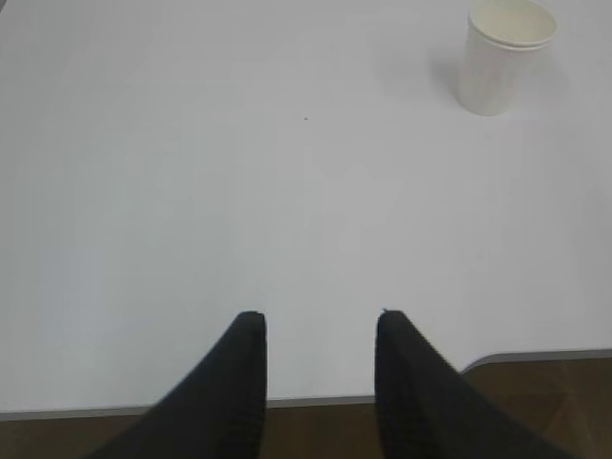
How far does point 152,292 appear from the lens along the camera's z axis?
1.276 ft

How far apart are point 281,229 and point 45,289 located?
179 mm

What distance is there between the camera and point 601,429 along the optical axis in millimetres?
1170

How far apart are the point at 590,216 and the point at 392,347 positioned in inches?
15.67

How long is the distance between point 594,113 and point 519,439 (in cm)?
51.6

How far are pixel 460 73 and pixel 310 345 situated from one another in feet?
0.988

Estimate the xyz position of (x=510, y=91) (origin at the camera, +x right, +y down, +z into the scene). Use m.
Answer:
(0.186, -0.126, 0.476)

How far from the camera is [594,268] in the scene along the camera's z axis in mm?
404

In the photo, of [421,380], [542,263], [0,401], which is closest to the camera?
[421,380]

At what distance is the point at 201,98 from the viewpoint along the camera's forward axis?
51.0 centimetres

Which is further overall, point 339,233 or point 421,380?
point 339,233

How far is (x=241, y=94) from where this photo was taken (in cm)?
51.4

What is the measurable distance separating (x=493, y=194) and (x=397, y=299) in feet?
0.444

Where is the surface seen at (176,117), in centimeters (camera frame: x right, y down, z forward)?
(-12.2, -10.6, 49.5)

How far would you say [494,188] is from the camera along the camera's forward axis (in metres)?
0.449

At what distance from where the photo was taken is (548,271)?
0.402 meters

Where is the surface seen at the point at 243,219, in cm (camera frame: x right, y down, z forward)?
(-5.1, -0.8, 42.8)

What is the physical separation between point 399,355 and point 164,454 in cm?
4.4

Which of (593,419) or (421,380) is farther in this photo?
(593,419)

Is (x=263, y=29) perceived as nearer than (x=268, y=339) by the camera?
No

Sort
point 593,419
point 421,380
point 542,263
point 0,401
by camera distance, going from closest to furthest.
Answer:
1. point 421,380
2. point 0,401
3. point 542,263
4. point 593,419

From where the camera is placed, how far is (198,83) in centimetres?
52.2

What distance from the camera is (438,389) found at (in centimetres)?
8.5
